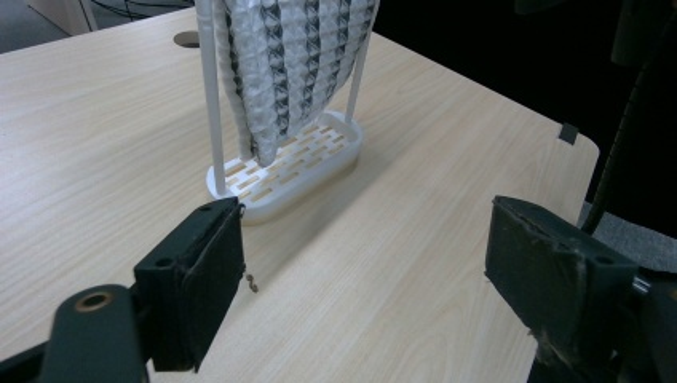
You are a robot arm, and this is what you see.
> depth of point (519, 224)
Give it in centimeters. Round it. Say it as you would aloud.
seven centimetres
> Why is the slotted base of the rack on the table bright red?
The slotted base is white, not red.
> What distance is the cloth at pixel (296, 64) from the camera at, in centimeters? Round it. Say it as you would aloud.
twenty-one centimetres
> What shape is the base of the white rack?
A long oval with rounded ends
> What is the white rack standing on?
A light wood-grain table
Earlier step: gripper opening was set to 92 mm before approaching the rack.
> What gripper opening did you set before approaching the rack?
92 mm
